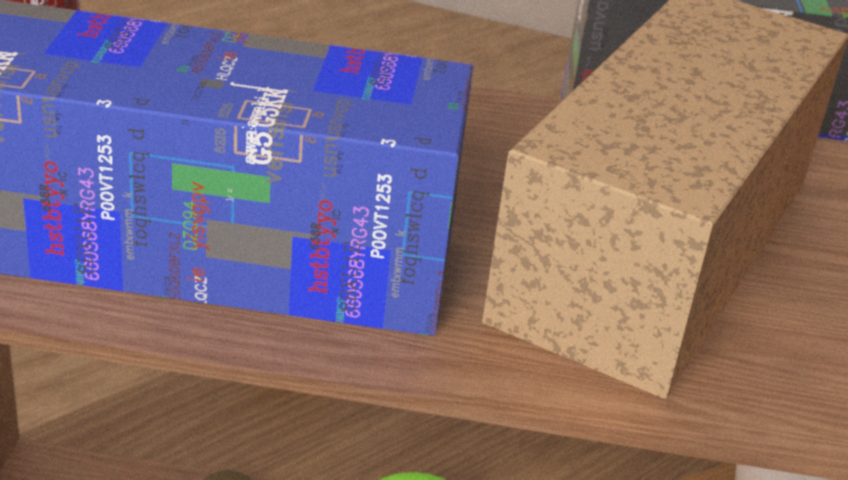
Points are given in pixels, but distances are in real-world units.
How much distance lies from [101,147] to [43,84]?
2.8cm

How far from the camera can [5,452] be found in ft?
2.584

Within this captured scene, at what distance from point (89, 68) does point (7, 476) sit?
0.402 metres

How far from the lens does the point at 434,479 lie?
710mm

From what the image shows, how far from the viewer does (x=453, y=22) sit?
10.257ft

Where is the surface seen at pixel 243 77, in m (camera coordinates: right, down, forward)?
(-0.062, -0.056, 0.460)

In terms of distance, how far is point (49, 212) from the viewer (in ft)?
1.519

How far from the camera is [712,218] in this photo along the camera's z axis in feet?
1.378

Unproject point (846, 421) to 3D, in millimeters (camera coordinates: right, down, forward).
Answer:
(145, 62, 460)

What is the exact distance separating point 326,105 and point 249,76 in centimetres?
3.2

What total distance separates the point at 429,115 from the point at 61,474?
437mm

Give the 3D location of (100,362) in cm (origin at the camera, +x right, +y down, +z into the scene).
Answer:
(-49.3, 18.7, 204.1)

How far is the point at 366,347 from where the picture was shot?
46.8 centimetres

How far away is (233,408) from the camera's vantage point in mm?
858

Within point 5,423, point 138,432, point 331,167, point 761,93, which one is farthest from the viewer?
point 138,432

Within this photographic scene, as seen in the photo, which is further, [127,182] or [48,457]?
[48,457]

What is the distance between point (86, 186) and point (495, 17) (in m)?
2.758

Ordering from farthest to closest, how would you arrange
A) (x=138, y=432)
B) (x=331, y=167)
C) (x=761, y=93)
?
(x=138, y=432) → (x=761, y=93) → (x=331, y=167)

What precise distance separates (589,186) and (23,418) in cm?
164.5

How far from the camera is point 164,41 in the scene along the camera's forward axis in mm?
476

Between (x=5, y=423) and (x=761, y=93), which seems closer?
(x=761, y=93)

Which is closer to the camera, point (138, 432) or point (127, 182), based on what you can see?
point (127, 182)

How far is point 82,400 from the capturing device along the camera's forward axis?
1970mm
